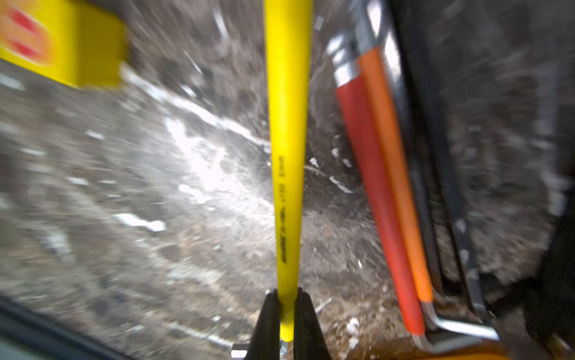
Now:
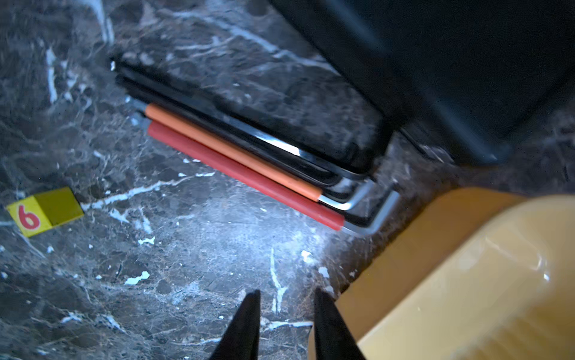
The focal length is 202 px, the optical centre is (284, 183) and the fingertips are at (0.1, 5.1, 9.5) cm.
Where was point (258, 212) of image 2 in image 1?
[352, 262]
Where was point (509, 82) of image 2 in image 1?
out of view
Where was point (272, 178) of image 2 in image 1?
[409, 254]
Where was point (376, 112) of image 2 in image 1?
[533, 265]
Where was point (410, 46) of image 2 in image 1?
out of view
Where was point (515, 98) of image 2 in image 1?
out of view
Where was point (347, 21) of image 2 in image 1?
out of view
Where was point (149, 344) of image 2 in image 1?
[95, 292]
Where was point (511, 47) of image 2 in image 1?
out of view
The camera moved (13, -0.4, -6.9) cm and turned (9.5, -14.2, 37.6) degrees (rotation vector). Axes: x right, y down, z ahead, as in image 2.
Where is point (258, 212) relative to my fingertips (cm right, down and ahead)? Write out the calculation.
Match in image 1: (352, 262)
Lens distortion: small
With the camera's turn undone = (352, 262) rotated by (-9.5, 14.2, -37.6) degrees = (475, 226)
Shift in x = 475 - 258 = 217 px
Pixels from centre = 475 - 284 = 191 px
Depth = (focal length * move right - pixels from centre * move ahead) / shift = (202 * 13 - 191 * (-6.9)) / 217 = (2626 - (-1317.9)) / 217 = 3943.9 / 217 = 18.2 cm
Right of the camera ~ -2.3 cm
Down from the camera ~ 2.4 cm
From the fingertips = (right, down, depth) - fingertips = (-2.3, 2.4, 18.2) - (0.1, 5.1, 9.5) = (-2.4, -2.7, 8.7) cm
Between the fingers? no
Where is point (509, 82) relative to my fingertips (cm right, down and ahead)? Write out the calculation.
Match in image 1: out of view, so can't triangulate
Depth by eye ~ 9.7 cm
Right of the camera ~ 10.9 cm
Down from the camera ~ -4.6 cm
From the fingertips = (right, down, depth) - fingertips = (10.9, -4.6, 9.7) - (0.1, 5.1, 9.5) = (10.8, -9.7, 0.2) cm
Between the fingers? no
